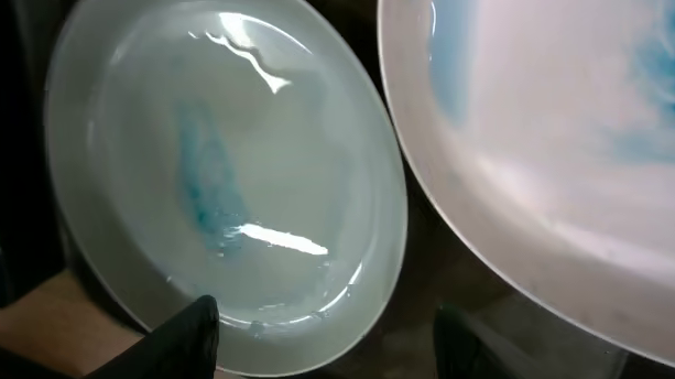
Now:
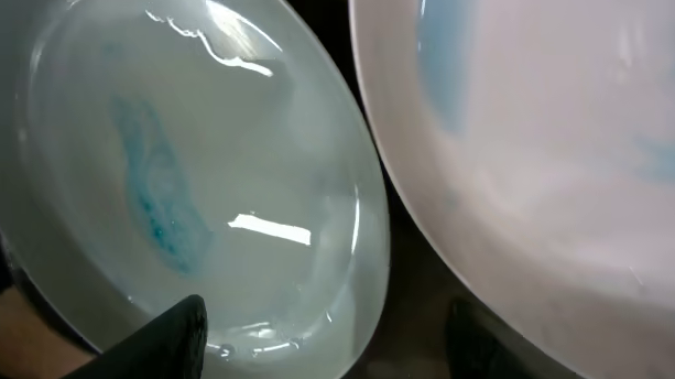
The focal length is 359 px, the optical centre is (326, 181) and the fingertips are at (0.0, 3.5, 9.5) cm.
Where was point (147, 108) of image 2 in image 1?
[202, 111]
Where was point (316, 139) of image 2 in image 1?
[346, 137]
